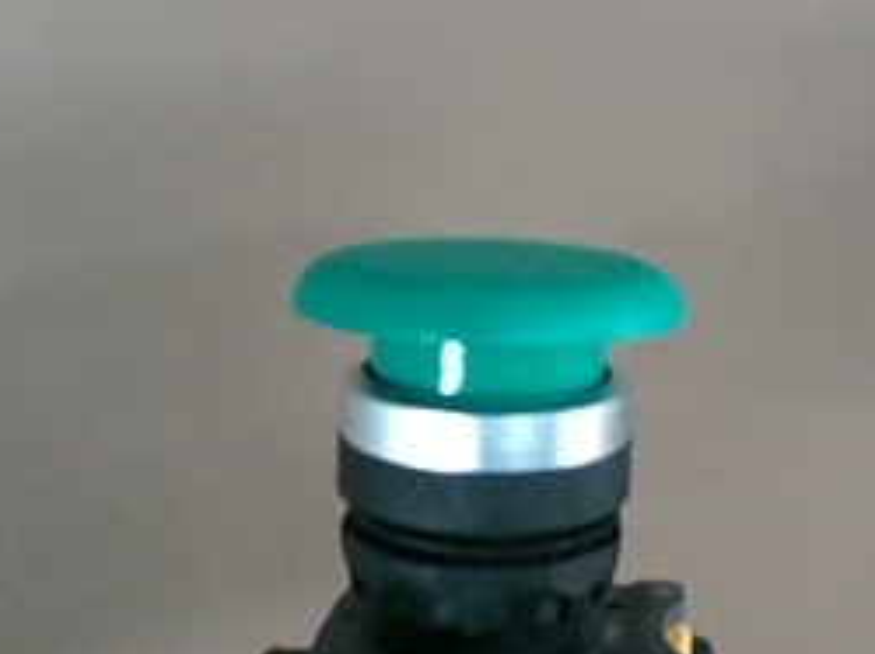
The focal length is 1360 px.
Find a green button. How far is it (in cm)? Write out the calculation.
Pixel: (481, 327)
Endpoints: (320, 325), (680, 325)
Size in pixels = 680 - 320 = 360 px
Physical size ≈ 3.5 cm
Depth = focal length · physical size / size in pixels = 1360 · 3.5 / 360 = 13.2 cm
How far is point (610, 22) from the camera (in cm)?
28.4
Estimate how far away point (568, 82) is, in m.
0.287
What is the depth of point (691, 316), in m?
0.303
